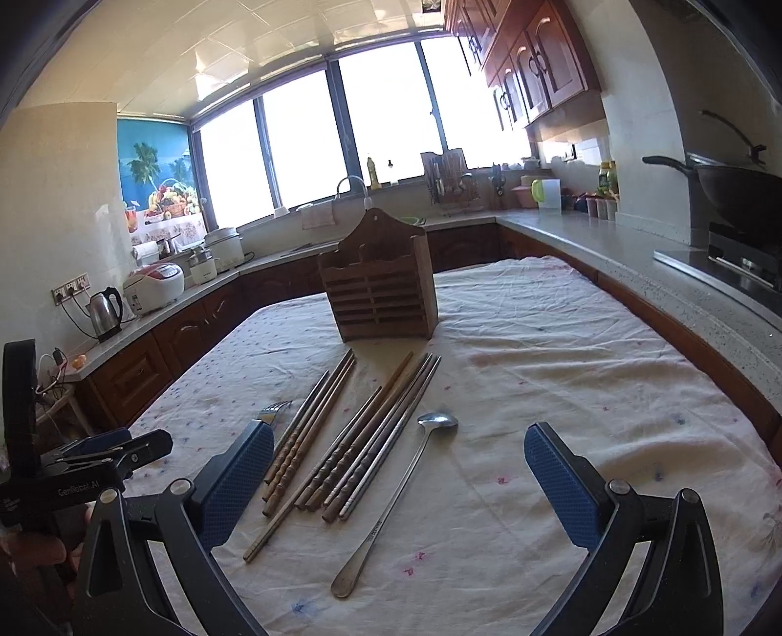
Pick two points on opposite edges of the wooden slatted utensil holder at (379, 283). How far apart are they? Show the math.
Real size ≈ 19.2 cm
Edges: (367, 210), (384, 337)
Size in the image = √((384 - 367)² + (337 - 210)²) = 128 px
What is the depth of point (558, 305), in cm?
41.5
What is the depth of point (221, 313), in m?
1.38
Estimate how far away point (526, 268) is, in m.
0.60
